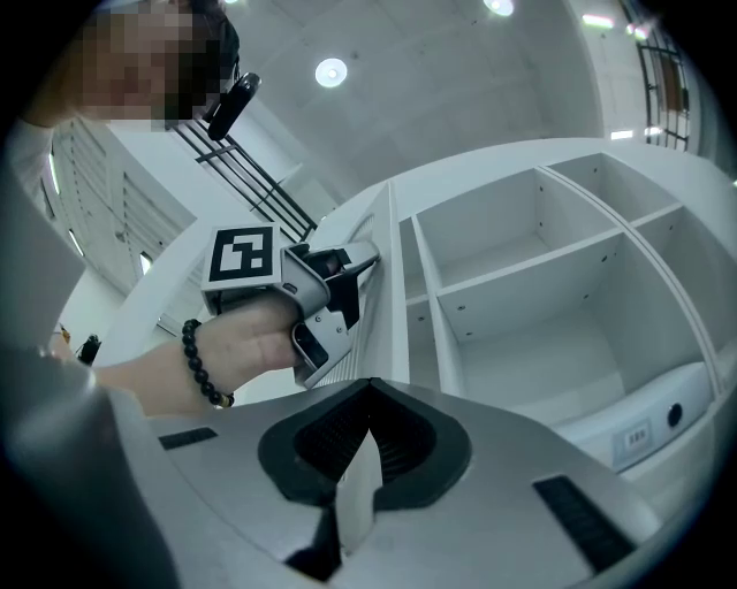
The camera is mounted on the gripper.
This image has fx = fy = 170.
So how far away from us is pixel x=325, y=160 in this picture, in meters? The depth is 3.191 m.
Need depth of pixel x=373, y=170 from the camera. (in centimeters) 387.0 cm, roughly.
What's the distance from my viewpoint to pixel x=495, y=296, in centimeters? 27.8 cm, roughly.
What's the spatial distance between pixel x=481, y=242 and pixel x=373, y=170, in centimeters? It's about 446.6 cm.
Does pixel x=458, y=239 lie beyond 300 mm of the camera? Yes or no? yes
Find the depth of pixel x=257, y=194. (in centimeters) Looks like 173.5 cm.
